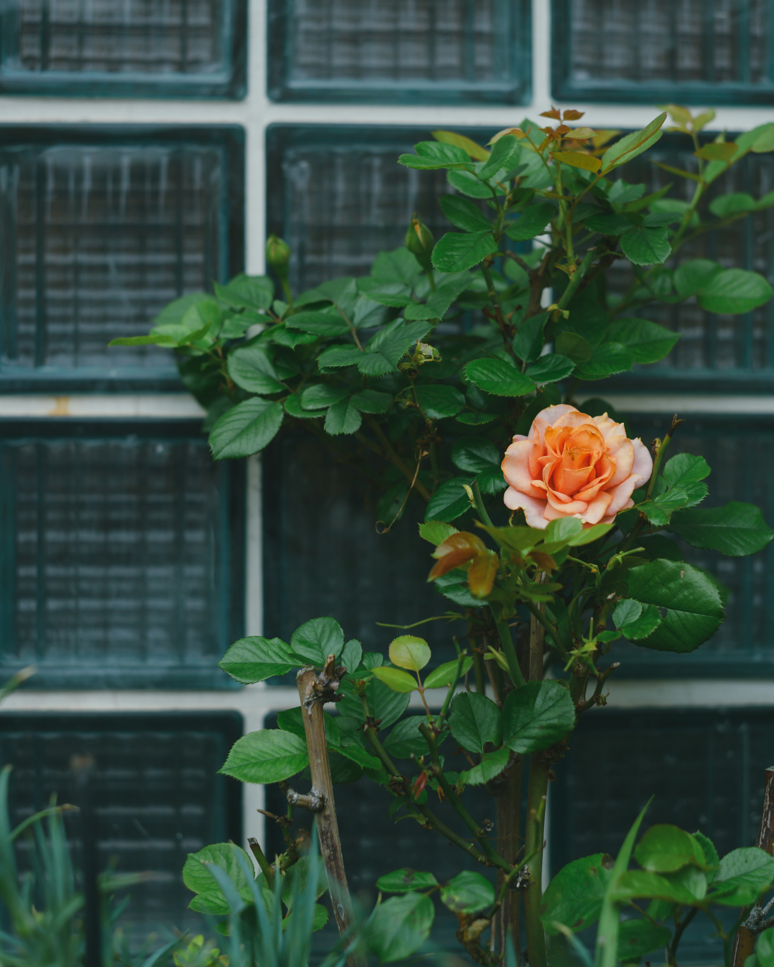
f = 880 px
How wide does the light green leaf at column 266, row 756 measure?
I'd estimate 35 millimeters.
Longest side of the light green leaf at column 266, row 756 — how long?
Looks like 55 millimeters.
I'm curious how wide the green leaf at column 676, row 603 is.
Best guess: 61 millimeters.
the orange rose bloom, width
That'd be about 95 millimeters.
